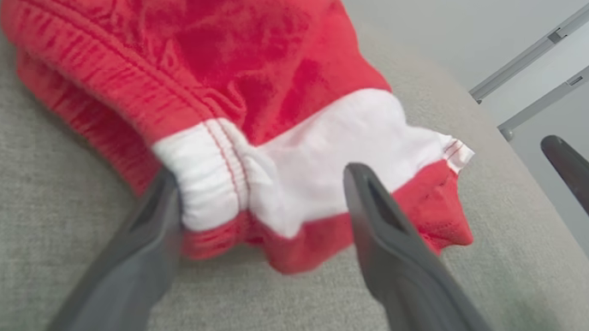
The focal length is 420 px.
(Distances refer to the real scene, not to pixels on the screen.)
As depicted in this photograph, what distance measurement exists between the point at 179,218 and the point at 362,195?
41 millimetres

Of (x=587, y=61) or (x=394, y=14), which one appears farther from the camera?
(x=587, y=61)

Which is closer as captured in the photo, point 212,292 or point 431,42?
point 212,292

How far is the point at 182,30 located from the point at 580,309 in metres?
0.387

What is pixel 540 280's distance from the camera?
0.325m

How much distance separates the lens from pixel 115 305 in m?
0.068

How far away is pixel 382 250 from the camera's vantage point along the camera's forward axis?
82 mm

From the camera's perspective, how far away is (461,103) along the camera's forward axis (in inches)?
18.42

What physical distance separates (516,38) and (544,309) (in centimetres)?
91.4

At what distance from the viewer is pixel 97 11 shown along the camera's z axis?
10.7cm

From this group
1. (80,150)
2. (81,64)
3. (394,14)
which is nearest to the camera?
(81,64)

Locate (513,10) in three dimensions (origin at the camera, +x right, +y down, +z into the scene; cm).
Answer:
(49.4, -35.0, 94.2)

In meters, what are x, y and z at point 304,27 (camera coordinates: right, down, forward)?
(0.003, -0.040, 0.121)

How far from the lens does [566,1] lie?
95.7 centimetres

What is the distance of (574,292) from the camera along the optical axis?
36.3 cm

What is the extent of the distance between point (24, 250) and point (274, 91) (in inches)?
3.01

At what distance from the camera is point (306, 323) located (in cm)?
15.1

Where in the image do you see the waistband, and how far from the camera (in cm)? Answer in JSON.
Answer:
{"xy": [212, 181], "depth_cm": 9.9}
